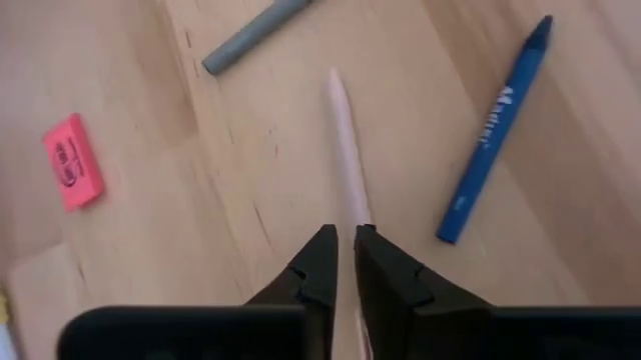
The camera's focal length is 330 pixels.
1. If this photo were printed on clear film and viewed from the back, would the grey stick located at (252,37) be on the right or left of the blue crayon located at (493,135)?
right
2. Is the blue crayon located at (493,135) lost if only the right half of the frame is kept?
no
3. For someone standing across from the camera and looking straight back at it, is the thin pale pink stick located at (346,141) to the left or right of the pink eraser located at (73,162)?
left
4. For a loop over y counting down from height-1 in top-left-origin pixel coordinates, which is reached first, the thin pale pink stick located at (346,141) or the grey stick located at (252,37)?
the thin pale pink stick
5. Where, left or right, would the pink eraser located at (73,162) be in a top-bottom flipped copy of the picture?
left
